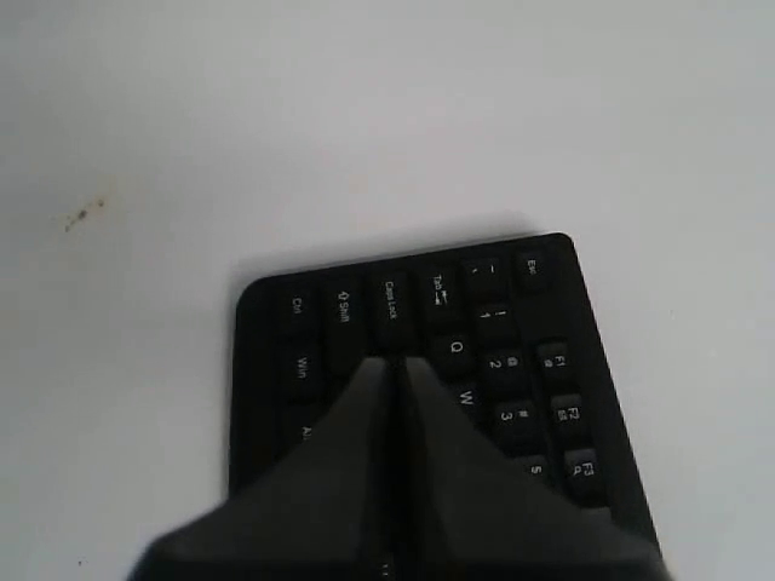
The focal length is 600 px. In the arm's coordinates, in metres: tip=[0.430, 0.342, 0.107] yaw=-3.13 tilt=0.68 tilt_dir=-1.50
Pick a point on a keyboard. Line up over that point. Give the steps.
Keyboard: pixel (499, 315)
Going straight down, the gripper lands at: (398, 448)
Offset right in the picture ≈ 0.039 m
Offset up in the picture ≈ 0.050 m
Picture right, in the arm's axes = (cos(yaw), sin(yaw)) = (cos(-3.13), sin(-3.13)) = (-1.000, -0.012)
Picture up, in the arm's axes = (-sin(yaw), cos(yaw)) = (0.012, -1.000)
Move = offset right * picture right + offset up * picture up = 0.039 * (-1.000, -0.012) + 0.050 * (0.012, -1.000) = (-0.038, -0.050) m
Target = tip + move = (0.430, 0.342) + (-0.038, -0.050) = (0.392, 0.292) m
Length of the move = sqrt((-0.038)^2 + (-0.050)^2) = 0.063 m
Lined up already (within 0.02 m)? 0.063 >= 0.02, so no
